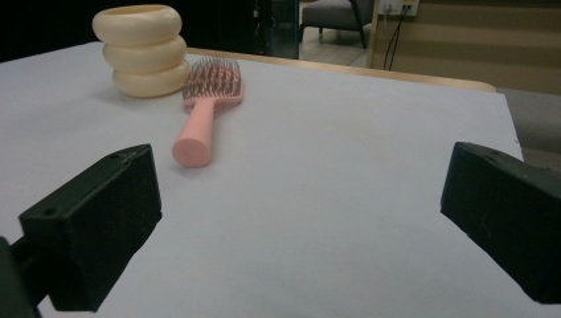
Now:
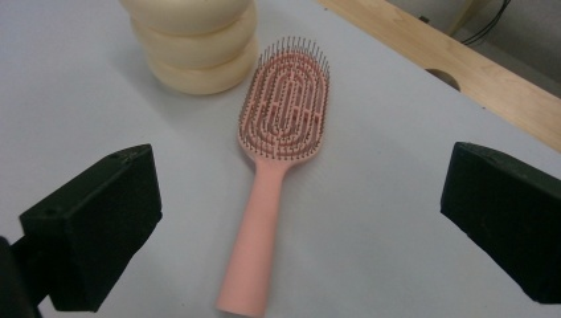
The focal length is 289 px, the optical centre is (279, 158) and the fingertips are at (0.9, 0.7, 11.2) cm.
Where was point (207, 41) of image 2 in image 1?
[155, 49]
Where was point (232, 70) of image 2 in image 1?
[173, 75]
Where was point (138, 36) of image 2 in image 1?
[108, 60]
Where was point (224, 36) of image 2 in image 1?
[166, 46]
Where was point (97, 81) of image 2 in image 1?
[77, 105]
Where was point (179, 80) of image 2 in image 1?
[138, 86]
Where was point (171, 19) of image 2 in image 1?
[131, 31]
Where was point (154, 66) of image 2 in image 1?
[120, 82]
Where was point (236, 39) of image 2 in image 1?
[174, 49]
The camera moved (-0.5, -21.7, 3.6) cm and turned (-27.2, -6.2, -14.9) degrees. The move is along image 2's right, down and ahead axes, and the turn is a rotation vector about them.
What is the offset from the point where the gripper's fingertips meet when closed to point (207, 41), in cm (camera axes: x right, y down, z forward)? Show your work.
Match in image 1: (155, 49)
Lens distortion: small
With the camera's turn undone = (155, 49) rotated by (27.2, 6.2, 14.9) degrees = (213, -191)
Disparity in y = -191 − 41 = -232 px
Pixels from centre = -191 − 158 = -349 px
Depth = (focal length × move down − pixels from centre × move ahead) ÷ disparity = (289 × (-21.7) − (-349) × 3.6) ÷ (-232) = (-6271.3 − (-1256.4)) ÷ (-232) = -5014.9 ÷ (-232) = 21.6 cm
Right of the camera = (x − centre x) × depth ÷ focal length = (207 − 279) × 21.6 ÷ 289 = -5.4 cm
Down from the camera = (y − centre y) × depth ÷ focal length = (41 − 158) × 21.6 ÷ 289 = -8.7 cm
Offset = (right, down, depth) − fingertips = (-5.4, -8.7, 21.6) − (0.9, 0.7, 11.2) = (-6.3, -9.4, 10.4) cm
Between the fingers? no
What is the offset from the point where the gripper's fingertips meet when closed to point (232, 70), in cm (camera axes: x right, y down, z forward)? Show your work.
Match in image 1: (173, 75)
Lens distortion: small
With the camera's turn undone = (173, 75) rotated by (27.2, 6.2, 14.9) degrees = (232, -137)
Disparity in y = -137 − 70 = -207 px
Pixels from centre = -137 − 158 = -295 px
Depth = (focal length × move down − pixels from centre × move ahead) ÷ disparity = (289 × (-21.7) − (-295) × 3.6) ÷ (-207) = (-6271.3 − (-1062)) ÷ (-207) = -5209.3 ÷ (-207) = 25.2 cm
Right of the camera = (x − centre x) × depth ÷ focal length = (232 − 279) × 25.2 ÷ 289 = -4.1 cm
Down from the camera = (y − centre y) × depth ÷ focal length = (70 − 158) × 25.2 ÷ 289 = -7.7 cm
Offset = (right, down, depth) − fingertips = (-4.1, -7.7, 25.2) − (0.9, 0.7, 11.2) = (-5.0, -8.4, 14.0) cm
Between the fingers? no
